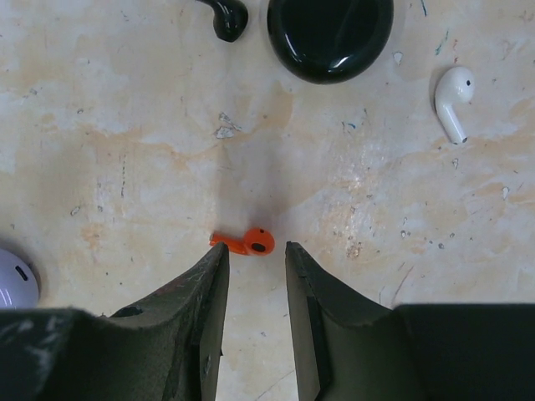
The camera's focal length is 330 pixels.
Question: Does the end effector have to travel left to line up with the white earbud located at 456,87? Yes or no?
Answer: No.

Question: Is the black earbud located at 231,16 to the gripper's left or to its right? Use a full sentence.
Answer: With the gripper as reference, the black earbud located at 231,16 sits to the left.

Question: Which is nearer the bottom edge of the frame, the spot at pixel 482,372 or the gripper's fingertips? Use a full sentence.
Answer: The spot at pixel 482,372 is nearer the bottom of the frame than the gripper's fingertips.

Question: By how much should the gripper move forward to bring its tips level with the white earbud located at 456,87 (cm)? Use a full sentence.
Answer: Ignoring sideways offset, the white earbud located at 456,87 is ahead of the fingertips along the tool axis by 4.7 cm.

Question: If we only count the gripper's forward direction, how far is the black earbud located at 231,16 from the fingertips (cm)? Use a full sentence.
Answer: Ignoring sideways offset, the black earbud located at 231,16 is ahead of the fingertips along the tool axis by 6.2 cm.

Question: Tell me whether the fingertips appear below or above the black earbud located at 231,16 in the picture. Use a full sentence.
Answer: In the picture, the fingertips are below the black earbud located at 231,16.

